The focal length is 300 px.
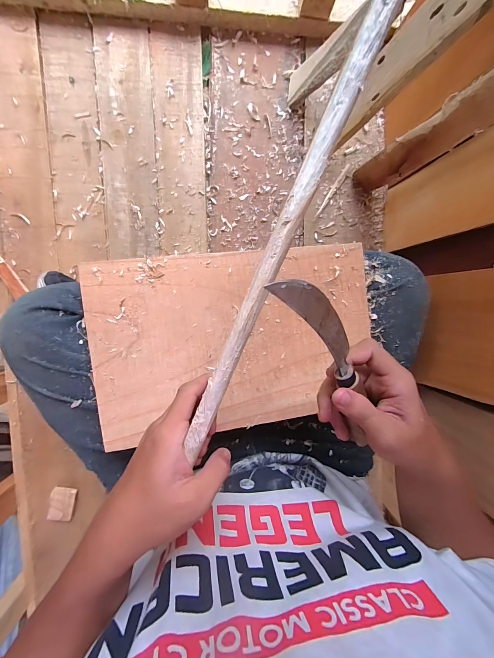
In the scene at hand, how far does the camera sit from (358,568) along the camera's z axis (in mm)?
257

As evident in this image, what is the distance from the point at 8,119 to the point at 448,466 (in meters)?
0.775

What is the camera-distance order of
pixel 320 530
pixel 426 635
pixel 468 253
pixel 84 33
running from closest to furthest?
pixel 426 635 < pixel 320 530 < pixel 468 253 < pixel 84 33

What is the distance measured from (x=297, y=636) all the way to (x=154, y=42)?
791 mm

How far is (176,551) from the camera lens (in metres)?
0.268

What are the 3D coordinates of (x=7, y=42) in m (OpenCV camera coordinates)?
(-0.387, -0.463, 0.491)

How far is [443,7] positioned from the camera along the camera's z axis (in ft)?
1.053

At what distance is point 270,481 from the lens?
0.359 metres

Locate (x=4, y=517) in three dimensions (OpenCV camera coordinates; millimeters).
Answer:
(-415, 323, 521)

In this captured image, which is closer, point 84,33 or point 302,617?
point 302,617

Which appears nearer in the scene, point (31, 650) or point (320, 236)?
point (31, 650)

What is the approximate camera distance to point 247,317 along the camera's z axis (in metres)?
0.204

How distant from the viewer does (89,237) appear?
0.542 meters

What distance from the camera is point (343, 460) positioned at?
0.452 metres

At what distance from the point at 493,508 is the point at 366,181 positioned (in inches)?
21.01

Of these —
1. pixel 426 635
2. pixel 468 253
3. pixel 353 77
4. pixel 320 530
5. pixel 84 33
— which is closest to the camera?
pixel 353 77

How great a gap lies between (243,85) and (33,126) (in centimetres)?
36.7

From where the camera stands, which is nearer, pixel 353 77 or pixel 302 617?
pixel 353 77

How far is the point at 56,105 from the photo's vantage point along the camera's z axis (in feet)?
1.686

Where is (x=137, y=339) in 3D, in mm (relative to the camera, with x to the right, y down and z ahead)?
(-121, 11, 335)

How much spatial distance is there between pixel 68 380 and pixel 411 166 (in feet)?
1.817

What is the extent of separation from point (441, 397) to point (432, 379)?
28 mm

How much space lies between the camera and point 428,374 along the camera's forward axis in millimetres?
469
